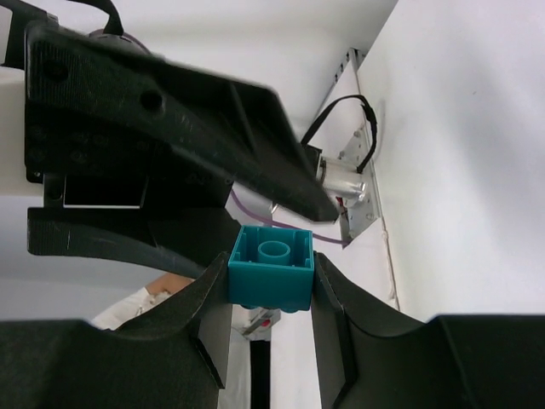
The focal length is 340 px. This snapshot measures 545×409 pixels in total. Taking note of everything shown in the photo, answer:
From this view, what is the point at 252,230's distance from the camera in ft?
0.490

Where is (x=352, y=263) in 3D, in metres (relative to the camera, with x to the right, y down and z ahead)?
(0.130, 0.096, 0.587)

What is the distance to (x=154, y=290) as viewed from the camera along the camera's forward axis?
1168mm

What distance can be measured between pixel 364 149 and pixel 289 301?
0.515 metres

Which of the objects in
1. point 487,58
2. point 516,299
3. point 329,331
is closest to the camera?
point 329,331

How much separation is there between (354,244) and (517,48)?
1.165 ft

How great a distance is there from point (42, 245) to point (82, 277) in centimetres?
201.3

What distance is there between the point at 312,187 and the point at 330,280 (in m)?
0.039

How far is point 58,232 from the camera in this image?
15.3 cm

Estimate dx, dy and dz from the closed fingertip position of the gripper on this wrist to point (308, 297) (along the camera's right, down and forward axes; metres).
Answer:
(0.014, 0.012, -0.024)

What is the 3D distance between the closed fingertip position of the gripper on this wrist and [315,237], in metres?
0.608

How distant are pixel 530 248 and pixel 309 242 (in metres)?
0.261

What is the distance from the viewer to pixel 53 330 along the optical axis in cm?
3.3

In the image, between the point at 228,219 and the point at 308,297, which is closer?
the point at 308,297

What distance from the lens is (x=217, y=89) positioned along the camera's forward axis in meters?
0.151

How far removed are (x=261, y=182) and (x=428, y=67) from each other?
45.3 centimetres

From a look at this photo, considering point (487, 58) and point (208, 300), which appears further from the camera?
point (487, 58)

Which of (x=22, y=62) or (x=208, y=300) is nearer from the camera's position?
(x=208, y=300)

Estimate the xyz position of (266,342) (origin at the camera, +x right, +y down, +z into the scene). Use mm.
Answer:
(-42, 480, 1195)

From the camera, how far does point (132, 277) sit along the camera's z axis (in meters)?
1.841

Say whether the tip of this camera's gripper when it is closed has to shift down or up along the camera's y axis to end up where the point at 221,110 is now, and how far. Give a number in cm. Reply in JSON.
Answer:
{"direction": "up", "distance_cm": 6.7}

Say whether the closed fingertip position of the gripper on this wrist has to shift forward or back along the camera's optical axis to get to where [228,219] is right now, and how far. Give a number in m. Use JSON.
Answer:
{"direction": "forward", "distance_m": 0.044}

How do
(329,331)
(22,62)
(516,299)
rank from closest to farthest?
(329,331)
(22,62)
(516,299)

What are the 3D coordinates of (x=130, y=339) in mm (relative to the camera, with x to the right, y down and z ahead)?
(-19, 17, 43)

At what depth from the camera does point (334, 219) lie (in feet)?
0.413

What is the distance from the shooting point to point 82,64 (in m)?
0.114

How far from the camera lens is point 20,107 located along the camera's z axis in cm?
13.8
